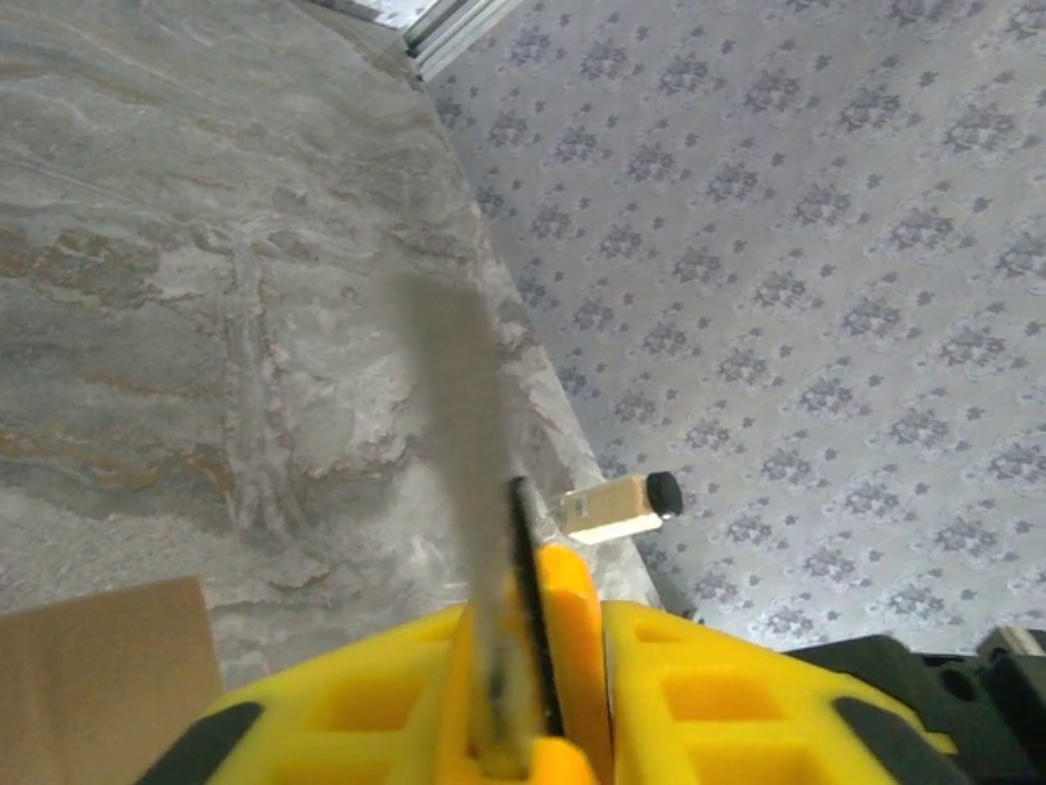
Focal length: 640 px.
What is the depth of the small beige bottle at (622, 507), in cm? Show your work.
True size ≈ 11.7 cm
Edges: (560, 524), (680, 492)
Apparent size = √((680 - 560)² + (524 - 492)²) = 124 px
Distance from the camera = focal length × true size / apparent size = 640 × 11.7 / 124 = 60.4 cm
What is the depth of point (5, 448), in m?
0.28
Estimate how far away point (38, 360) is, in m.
0.30
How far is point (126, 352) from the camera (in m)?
0.34
